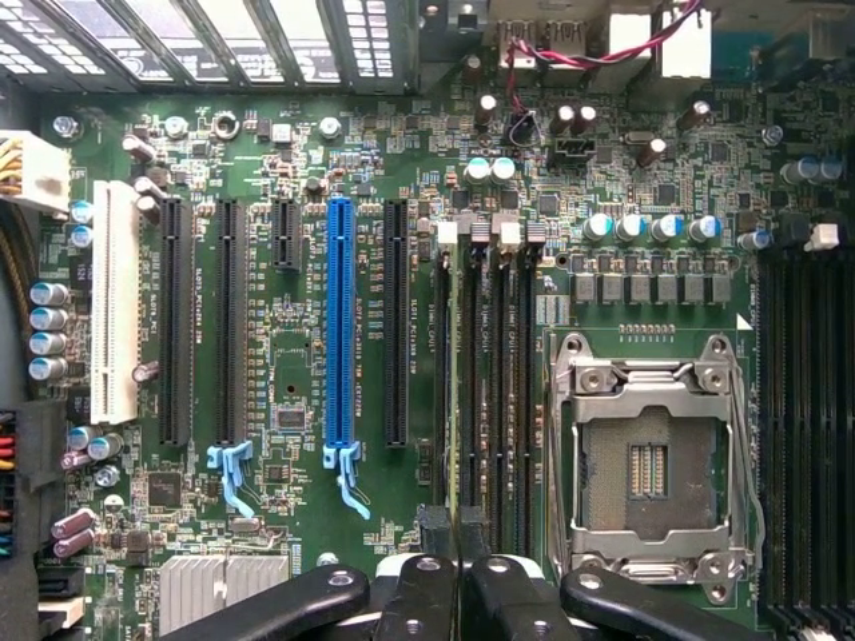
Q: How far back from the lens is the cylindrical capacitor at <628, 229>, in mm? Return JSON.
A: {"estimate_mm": 196}
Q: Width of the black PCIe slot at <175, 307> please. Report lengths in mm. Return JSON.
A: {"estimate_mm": 12}
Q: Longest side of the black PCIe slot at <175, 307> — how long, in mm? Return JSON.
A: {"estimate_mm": 90}
